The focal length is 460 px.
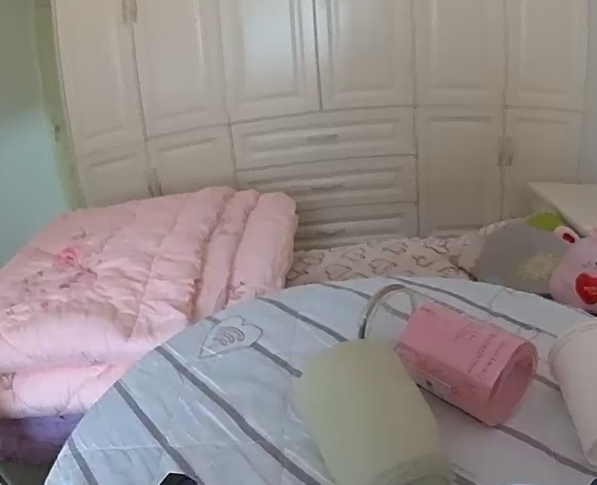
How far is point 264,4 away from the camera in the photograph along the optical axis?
175.0 cm

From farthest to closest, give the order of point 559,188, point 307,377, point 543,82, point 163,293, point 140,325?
point 543,82 > point 559,188 > point 163,293 > point 140,325 > point 307,377

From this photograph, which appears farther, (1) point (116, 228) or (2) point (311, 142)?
(2) point (311, 142)

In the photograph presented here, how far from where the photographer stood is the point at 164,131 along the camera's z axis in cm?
197.5

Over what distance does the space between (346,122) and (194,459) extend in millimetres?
1757

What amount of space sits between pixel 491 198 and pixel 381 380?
1.90 metres

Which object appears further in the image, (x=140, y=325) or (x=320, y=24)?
(x=320, y=24)

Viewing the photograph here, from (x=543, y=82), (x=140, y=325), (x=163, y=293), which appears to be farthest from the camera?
(x=543, y=82)

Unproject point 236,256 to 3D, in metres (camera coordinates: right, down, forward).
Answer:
(-0.160, 0.033, 1.192)

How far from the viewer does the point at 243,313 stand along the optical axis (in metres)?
0.48

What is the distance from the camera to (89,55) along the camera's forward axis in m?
1.85

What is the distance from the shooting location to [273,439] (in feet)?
1.03

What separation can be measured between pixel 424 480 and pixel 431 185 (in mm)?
1866

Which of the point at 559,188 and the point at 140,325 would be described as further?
the point at 559,188

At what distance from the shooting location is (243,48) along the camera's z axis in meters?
1.83

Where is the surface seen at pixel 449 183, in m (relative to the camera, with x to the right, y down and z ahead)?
(0.646, -0.273, 1.959)

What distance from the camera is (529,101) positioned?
69.98 inches

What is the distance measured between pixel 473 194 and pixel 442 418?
181.7 cm

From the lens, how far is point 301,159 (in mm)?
1982

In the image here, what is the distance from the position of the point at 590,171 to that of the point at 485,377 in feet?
6.24

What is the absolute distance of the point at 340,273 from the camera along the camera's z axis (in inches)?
57.91

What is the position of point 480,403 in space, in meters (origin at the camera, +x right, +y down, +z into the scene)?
(0.119, 0.104, 0.275)

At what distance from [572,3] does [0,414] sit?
7.961 feet
